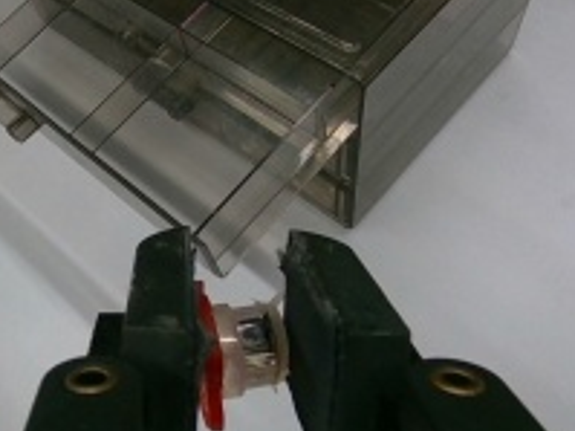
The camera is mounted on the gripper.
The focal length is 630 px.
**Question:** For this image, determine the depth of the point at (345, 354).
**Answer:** It's roughly 3.0 in from the lens.

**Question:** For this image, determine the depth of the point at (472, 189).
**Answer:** It's roughly 12.1 in from the lens.

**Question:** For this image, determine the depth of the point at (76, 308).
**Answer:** It's roughly 11.3 in from the lens.

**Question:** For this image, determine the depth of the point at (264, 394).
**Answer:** It's roughly 10.4 in from the lens.

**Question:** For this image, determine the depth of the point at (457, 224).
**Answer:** It's roughly 11.7 in from the lens.

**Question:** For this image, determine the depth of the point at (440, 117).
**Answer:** It's roughly 12.1 in from the lens.

